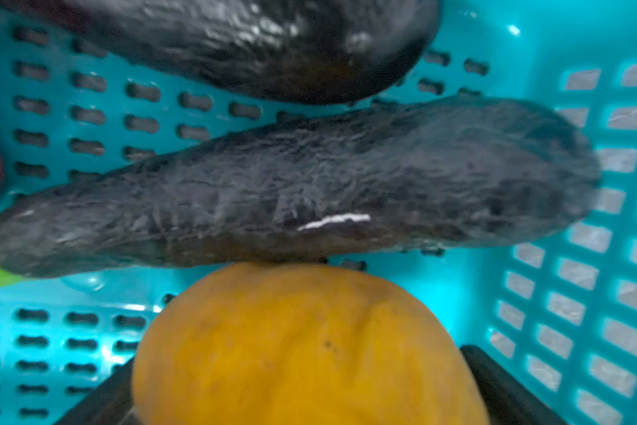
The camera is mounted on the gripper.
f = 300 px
Along the gripper's pointing direction, would the teal basket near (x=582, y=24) lie beyond a 0.017 metres advance?
Options: No | Yes
Answer: Yes
how much sideways and how much vertical for the gripper to target the teal basket
Options: left: 0.08 metres, then down: 0.09 metres | right: 0.08 metres, then up: 0.09 metres | right: 0.08 metres, then down: 0.09 metres | left: 0.08 metres, then up: 0.09 metres
Answer: right: 0.08 metres, then up: 0.09 metres
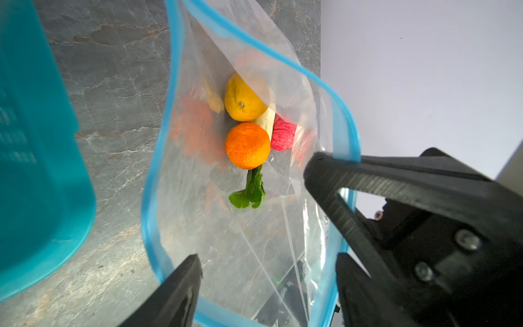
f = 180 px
Along the gripper's pointing direction, would the orange toy fruit near (x=248, y=142) lie beyond a 0.2 metres advance?
Options: No | Yes
Answer: No
how much sideways and how much vertical for the gripper to target the orange toy fruit near (x=248, y=142)
(Unit: metres) A rough figure will do.
Answer: left: 0.02 metres, then up: 0.00 metres
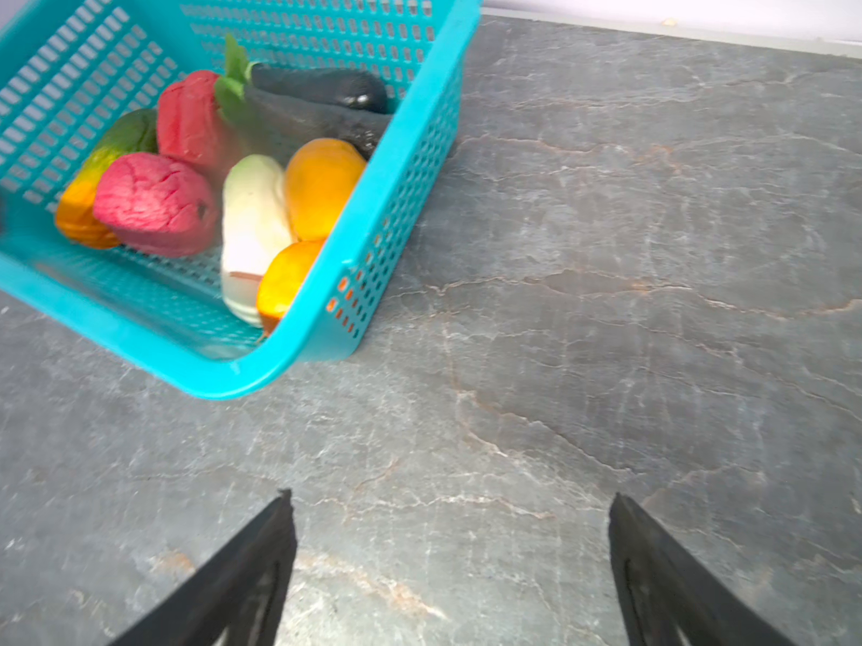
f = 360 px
Along the gripper's pointing direction, would the food near (x=155, y=205) lie beyond a 0.3 metres advance?
Options: No | Yes
Answer: No
how much sideways and how much vertical for the gripper to target the teal basket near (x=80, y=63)
Options: left: 0.27 metres, then up: 0.12 metres | right: 0.27 metres, then up: 0.12 metres | left: 0.27 metres, then down: 0.12 metres | right: 0.27 metres, then down: 0.12 metres
Answer: left: 0.27 metres, then up: 0.12 metres
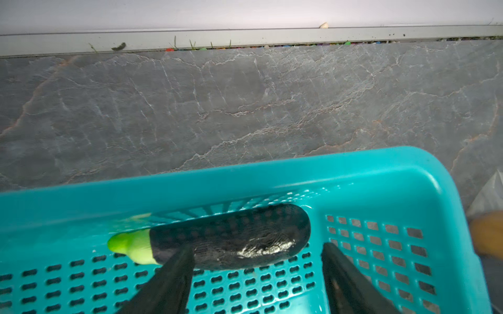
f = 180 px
how much sideways and how much vertical for the gripper to target the teal basket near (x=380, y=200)
Options: left: 0.09 metres, then up: 0.00 metres | right: 0.09 metres, then up: 0.00 metres
Answer: right: 0.09 metres, then up: 0.00 metres
